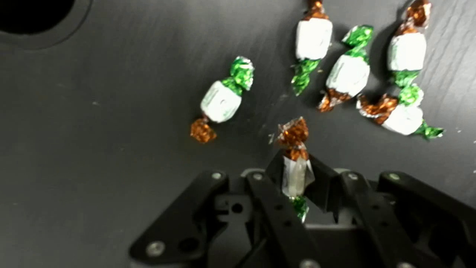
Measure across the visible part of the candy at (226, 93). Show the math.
Actual size ≈ 6.1 cm
Edges: (196, 139), (249, 60)
Size in pixels = √((249 - 196)² + (139 - 60)²) = 95 px
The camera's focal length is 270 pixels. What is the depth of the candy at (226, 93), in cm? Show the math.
Depth = focal length × actual size / size in pixels = 270 × 6.1 / 95 = 17.3 cm
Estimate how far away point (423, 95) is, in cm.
19.1
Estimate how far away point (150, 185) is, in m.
0.200
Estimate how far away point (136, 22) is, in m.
0.161
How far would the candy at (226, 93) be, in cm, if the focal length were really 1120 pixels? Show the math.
Depth = focal length × actual size / size in pixels = 1120 × 6.1 / 95 = 71.9 cm
